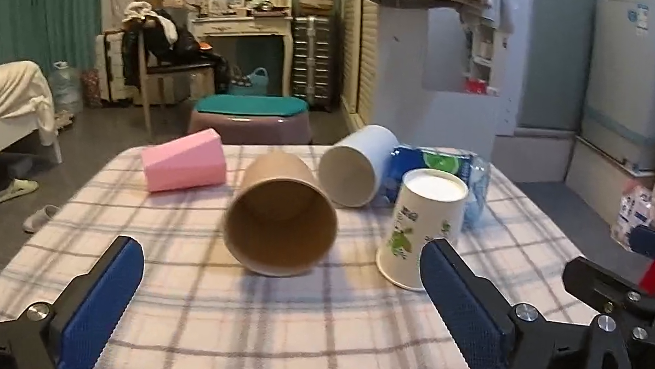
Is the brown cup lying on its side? Yes, it's on its side.
I need the width of the item at column 184, row 161. Give it in inches. Answer in JSON. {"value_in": 2.4}
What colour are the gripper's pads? The gripper's pads are dark blue.
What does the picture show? A gripper faces a table with a checked cloth holding several cups, a pink block-like object and a clear and blue plastic item, with a cluttered room behind.
